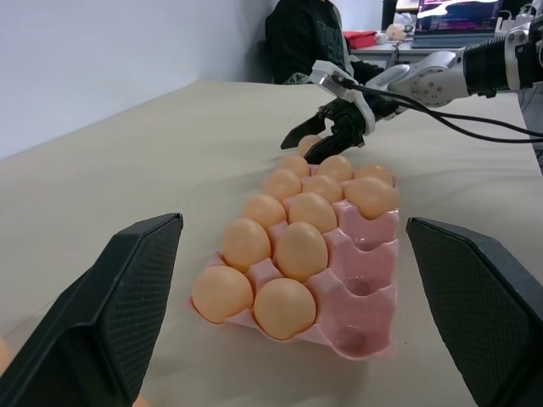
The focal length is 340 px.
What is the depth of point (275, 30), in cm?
104.2
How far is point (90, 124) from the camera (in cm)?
65.1
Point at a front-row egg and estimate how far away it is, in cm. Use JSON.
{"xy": [300, 250], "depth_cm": 24.1}
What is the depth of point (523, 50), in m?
0.322
